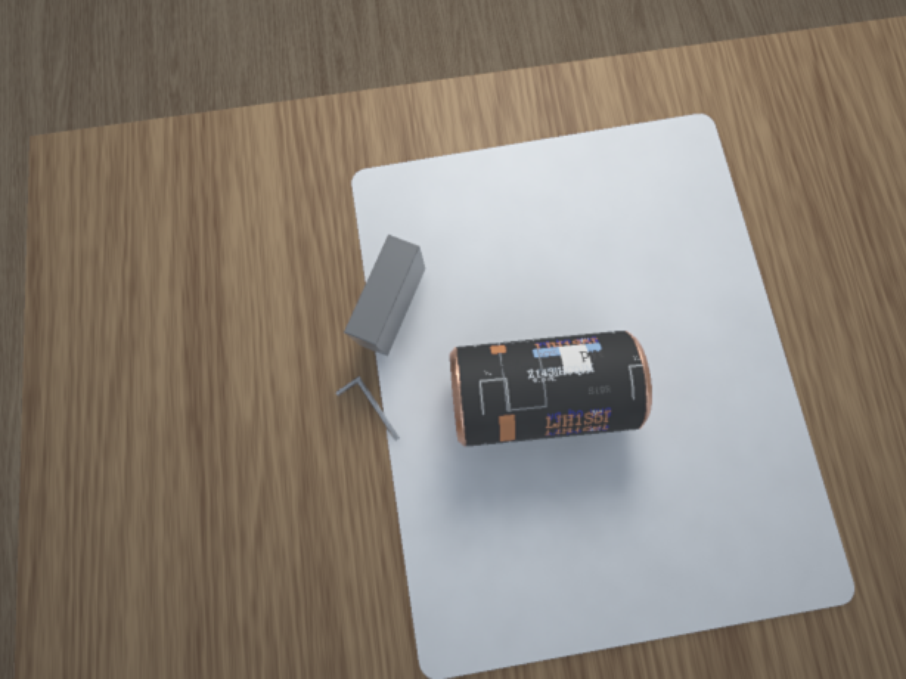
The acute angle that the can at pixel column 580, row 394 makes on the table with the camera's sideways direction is 5°.
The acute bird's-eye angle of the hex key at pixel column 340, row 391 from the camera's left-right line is 55°.
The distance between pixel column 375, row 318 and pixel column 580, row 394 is 13.9 cm.
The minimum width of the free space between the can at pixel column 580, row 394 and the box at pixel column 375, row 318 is 4.5 cm.
